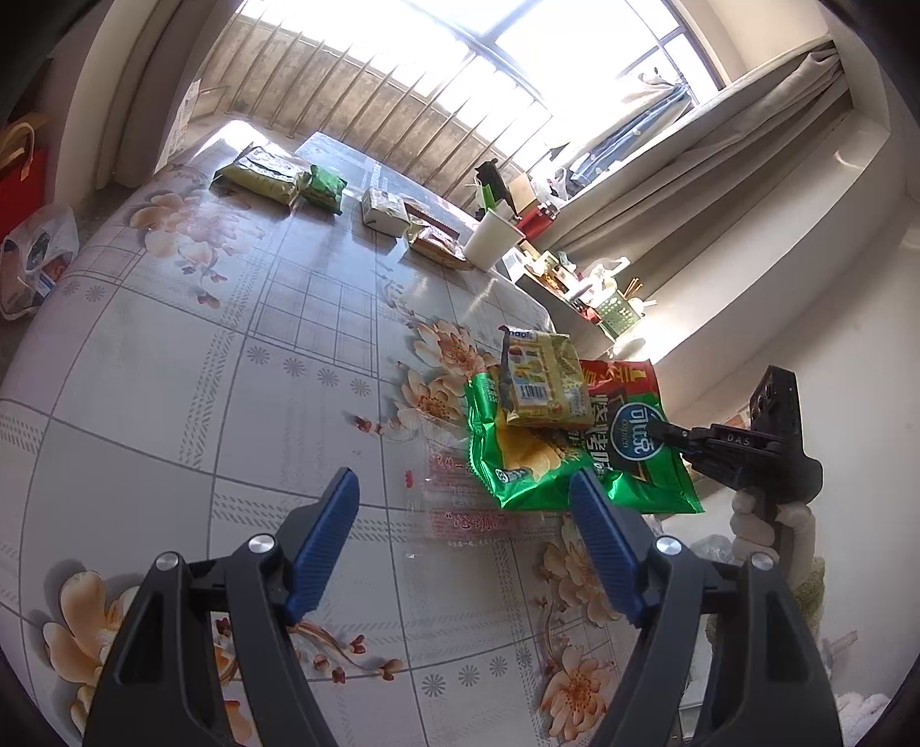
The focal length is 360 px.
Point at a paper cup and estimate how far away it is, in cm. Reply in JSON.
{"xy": [493, 237], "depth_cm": 50.8}
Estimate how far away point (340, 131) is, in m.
1.587
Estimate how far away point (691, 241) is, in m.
1.186
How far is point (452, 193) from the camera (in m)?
2.051
